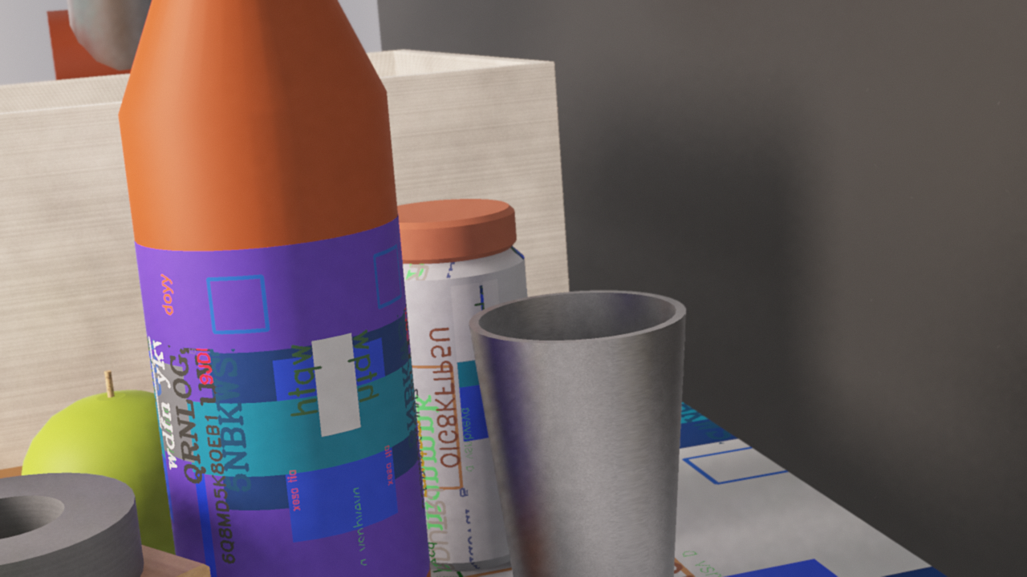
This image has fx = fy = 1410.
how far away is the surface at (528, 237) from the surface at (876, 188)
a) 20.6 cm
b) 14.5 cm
a
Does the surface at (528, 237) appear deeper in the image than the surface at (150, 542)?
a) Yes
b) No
a
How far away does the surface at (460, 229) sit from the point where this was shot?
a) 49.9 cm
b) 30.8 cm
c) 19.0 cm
a
